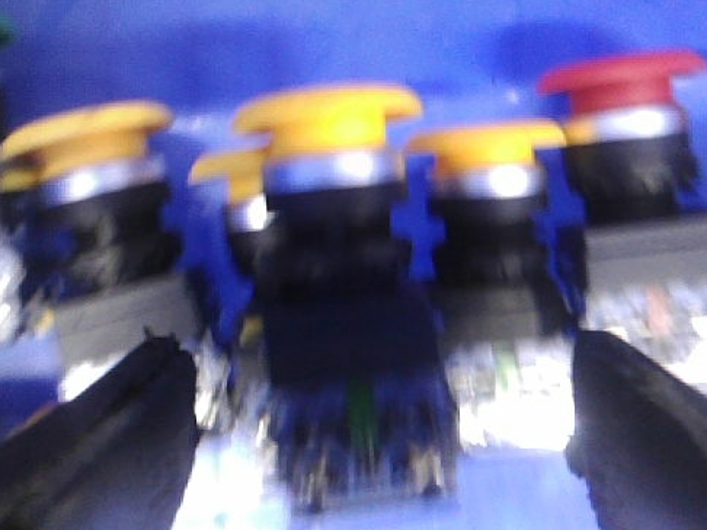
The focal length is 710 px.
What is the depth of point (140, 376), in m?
0.10
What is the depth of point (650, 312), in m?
0.16
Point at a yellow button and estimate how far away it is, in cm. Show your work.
Pixel: (323, 118)
Edges: (238, 129), (423, 108)
Size in pixels = √((423 − 238)² + (129 − 108)²) = 186 px
Actual size ≈ 3.6 cm
Depth = focal length × actual size ÷ size in pixels = 710 × 3.6 ÷ 186 = 13.7 cm
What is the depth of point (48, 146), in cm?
15.6
